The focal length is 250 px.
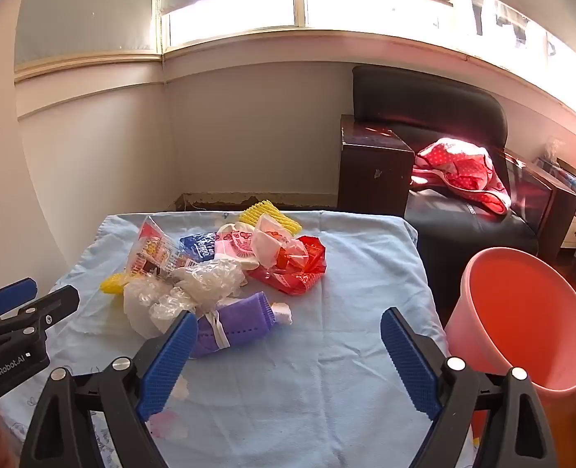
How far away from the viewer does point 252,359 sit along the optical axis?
207 mm

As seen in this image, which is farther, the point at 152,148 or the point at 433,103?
the point at 152,148

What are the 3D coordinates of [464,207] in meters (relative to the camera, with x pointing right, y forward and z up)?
(0.568, 0.675, 0.091)

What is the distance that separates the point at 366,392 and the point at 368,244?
210 millimetres

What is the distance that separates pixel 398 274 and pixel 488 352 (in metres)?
0.149

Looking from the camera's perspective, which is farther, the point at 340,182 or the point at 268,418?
the point at 340,182

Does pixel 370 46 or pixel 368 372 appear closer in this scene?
pixel 368 372

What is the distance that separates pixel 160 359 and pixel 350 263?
271mm

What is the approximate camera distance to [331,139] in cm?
123.5

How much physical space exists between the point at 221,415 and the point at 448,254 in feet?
2.262

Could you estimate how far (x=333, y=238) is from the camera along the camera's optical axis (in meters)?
0.354

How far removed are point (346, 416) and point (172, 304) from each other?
0.536 feet

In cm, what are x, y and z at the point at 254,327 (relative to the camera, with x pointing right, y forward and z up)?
(-2.9, 20.6, -8.0)

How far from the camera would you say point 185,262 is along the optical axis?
0.241 m

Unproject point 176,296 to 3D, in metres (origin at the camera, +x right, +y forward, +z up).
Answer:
(-0.092, 0.191, -0.051)

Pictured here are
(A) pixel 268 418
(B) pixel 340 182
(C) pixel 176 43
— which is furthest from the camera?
(C) pixel 176 43

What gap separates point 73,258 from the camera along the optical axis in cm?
72.0

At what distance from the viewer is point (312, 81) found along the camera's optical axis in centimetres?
106.7

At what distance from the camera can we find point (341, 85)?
1.059 metres

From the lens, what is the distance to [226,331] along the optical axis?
0.203 metres

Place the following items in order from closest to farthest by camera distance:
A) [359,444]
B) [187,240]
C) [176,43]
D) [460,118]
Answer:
[359,444]
[187,240]
[460,118]
[176,43]

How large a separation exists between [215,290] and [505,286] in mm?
383

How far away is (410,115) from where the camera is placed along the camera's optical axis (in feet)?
2.999
